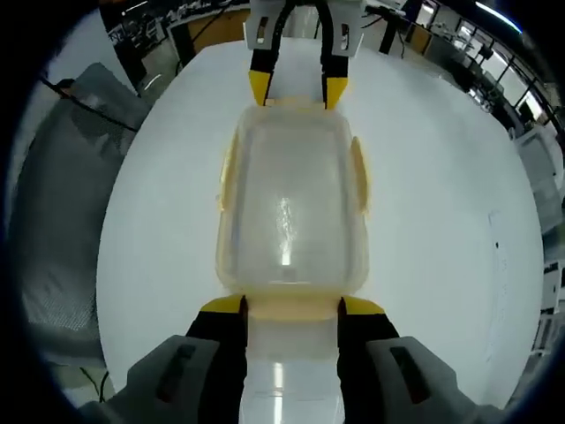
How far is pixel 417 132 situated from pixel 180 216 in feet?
1.057

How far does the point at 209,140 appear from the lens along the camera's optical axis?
0.192m

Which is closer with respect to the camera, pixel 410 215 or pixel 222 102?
pixel 410 215

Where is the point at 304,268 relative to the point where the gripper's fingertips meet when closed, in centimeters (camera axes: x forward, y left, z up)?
(0.4, 0.1, 1.6)

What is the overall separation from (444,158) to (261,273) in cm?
28.5

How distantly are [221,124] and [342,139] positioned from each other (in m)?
0.144

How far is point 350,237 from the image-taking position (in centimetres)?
14.0

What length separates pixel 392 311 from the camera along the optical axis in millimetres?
137

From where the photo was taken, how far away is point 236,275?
0.129m

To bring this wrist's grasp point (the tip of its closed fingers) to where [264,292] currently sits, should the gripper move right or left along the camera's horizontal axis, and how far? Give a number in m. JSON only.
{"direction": "left", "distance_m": 0.028}

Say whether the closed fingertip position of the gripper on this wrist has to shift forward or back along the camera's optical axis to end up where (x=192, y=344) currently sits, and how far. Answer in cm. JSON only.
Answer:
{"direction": "back", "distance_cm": 7.5}

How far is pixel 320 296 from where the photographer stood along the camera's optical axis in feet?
0.385

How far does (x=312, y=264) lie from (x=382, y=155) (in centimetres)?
14.9

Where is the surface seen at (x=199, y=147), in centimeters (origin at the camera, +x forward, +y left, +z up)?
(18.9, 10.4, 7.8)

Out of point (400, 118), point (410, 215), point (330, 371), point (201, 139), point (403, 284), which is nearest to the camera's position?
point (330, 371)

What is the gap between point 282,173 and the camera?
0.514 feet

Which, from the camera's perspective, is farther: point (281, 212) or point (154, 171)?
point (154, 171)

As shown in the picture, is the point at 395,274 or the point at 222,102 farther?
the point at 222,102

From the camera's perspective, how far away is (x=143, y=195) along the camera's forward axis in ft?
0.556

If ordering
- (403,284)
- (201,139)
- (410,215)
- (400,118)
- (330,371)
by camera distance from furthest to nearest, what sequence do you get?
1. (400,118)
2. (201,139)
3. (410,215)
4. (403,284)
5. (330,371)

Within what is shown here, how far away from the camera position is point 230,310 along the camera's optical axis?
8.7cm

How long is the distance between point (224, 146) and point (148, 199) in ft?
0.352

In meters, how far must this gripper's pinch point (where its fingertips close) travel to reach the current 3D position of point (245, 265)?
0.047

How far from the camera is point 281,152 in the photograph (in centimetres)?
16.4

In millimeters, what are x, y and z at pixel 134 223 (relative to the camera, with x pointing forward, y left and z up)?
(159, 176, -10)

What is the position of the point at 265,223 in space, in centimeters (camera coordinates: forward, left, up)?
(14.2, 1.9, -0.6)
